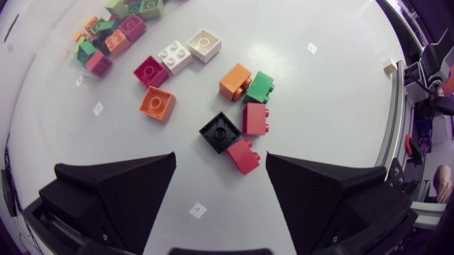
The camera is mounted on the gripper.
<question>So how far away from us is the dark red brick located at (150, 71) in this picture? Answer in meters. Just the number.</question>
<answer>0.184</answer>
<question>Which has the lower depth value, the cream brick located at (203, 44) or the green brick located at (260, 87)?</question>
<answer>green brick</answer>
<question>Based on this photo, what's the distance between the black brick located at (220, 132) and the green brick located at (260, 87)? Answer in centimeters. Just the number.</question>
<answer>6.3</answer>
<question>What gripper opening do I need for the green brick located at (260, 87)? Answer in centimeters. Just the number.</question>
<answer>2.2</answer>
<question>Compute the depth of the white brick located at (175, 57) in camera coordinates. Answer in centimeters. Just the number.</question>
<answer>18.2</answer>
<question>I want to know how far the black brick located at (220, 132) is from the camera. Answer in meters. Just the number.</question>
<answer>0.166</answer>
